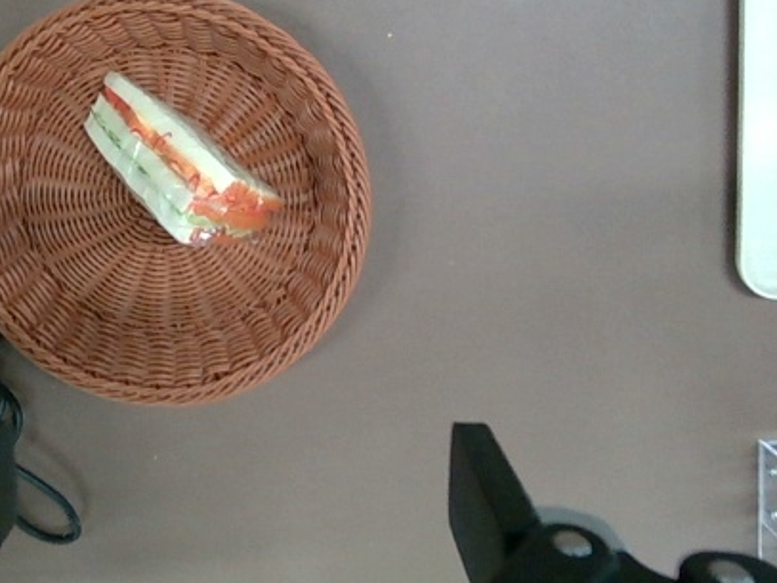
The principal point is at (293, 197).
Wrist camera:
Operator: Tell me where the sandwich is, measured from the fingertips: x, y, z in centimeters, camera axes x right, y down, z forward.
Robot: (-5.7, -7.4, 28.9)
